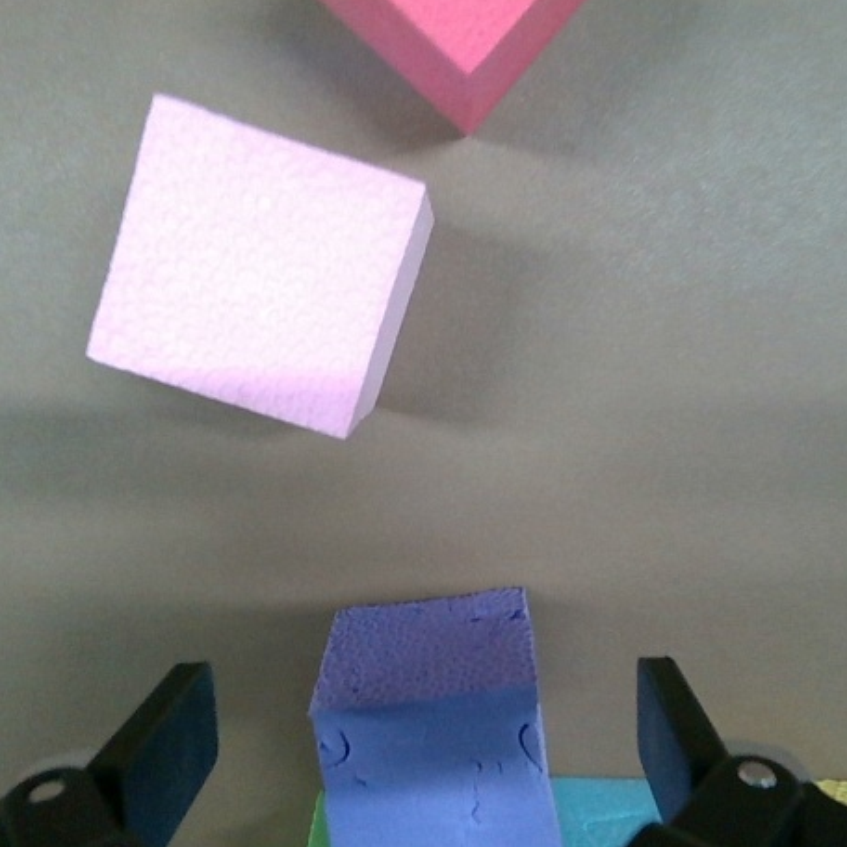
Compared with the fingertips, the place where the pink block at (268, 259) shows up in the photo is higher.
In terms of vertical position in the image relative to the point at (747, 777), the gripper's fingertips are further up.
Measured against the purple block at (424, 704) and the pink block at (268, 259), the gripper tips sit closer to the purple block.
